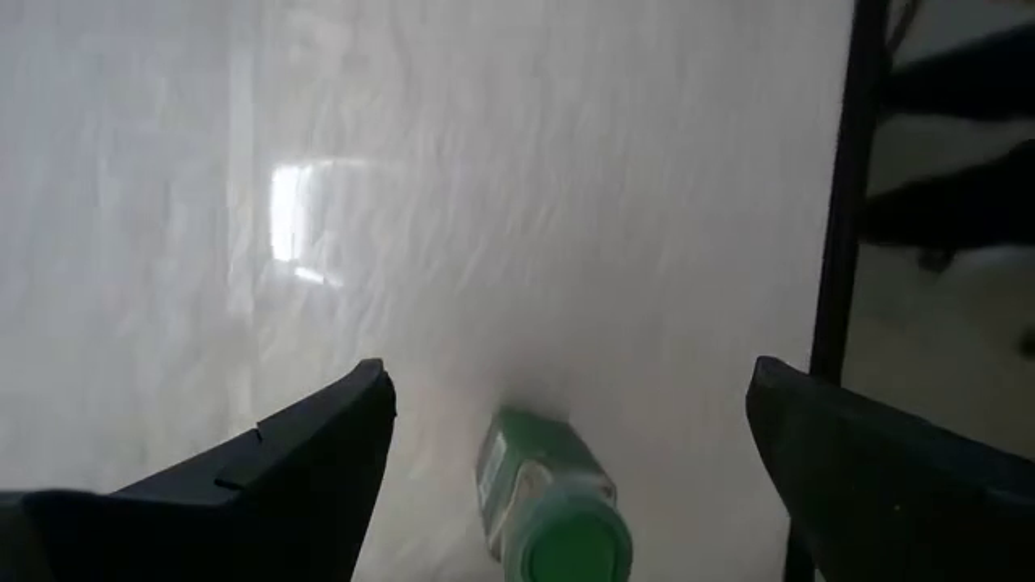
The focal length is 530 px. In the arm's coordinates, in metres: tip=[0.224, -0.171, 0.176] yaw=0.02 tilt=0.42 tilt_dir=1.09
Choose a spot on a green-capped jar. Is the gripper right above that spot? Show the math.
Green-capped jar: pixel (549, 516)
Spot straight below the gripper: (473, 339)
Gap right in the image ≈ 0.016 m
Gap up in the image ≈ -0.059 m
Image right, in the arm's axes = (cos(yaw), sin(yaw)) = (cos(0.02), sin(0.02)) = (1.000, 0.020)
Image up, in the arm's axes = (-sin(yaw), cos(yaw)) = (-0.020, 1.000)
Move = gap right × image right + gap up × image up = 0.016 × (1.000, 0.020) + (-0.059) × (-0.020, 1.000) = (0.017, -0.059) m
New position = tip + move = (0.224, -0.171) + (0.017, -0.059) = (0.241, -0.230) m
Distance to move = √(0.017² + (-0.059)²) = 0.061 m
Lined up (within 0.02 m)? 0.061 ≥ 0.02, so no
